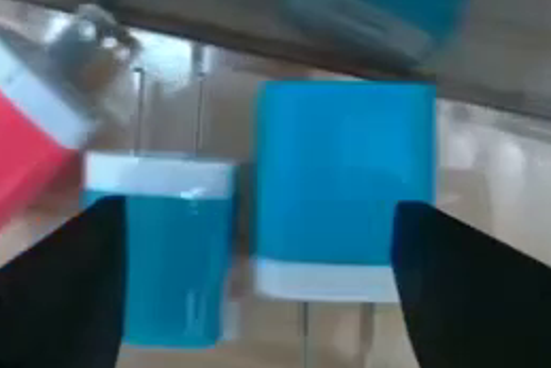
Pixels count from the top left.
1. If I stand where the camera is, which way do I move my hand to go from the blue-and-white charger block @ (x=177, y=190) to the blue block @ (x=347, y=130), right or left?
Right.
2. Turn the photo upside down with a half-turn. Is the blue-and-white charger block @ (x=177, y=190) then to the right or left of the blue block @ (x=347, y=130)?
Right.
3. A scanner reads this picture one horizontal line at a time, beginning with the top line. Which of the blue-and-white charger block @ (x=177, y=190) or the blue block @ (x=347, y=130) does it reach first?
The blue block.
